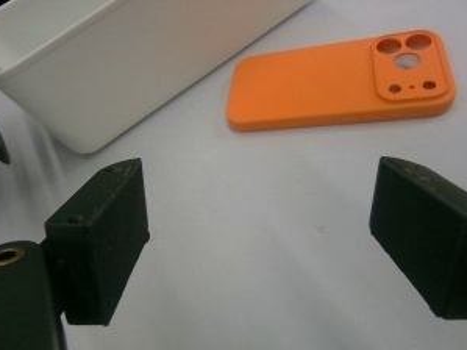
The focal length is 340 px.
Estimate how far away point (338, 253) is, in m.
0.189
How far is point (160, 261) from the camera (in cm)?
21.7
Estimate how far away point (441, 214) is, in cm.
7.5
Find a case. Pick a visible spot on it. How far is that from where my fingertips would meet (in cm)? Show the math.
Where the fingertips would meet: at (262, 207), depth ≈ 11.2 cm
Case: at (342, 82), depth ≈ 24.1 cm
Forward = object depth − fingertip depth = 24.1 − 11.2 = 12.9 cm
Right of the fingertips ≈ 6.8 cm
Down from the fingertips ≈ -8.1 cm
Distance = √(forward² + right² + down²) = √(12.9² + 6.8² + (-8.1)²) = 16.7 cm
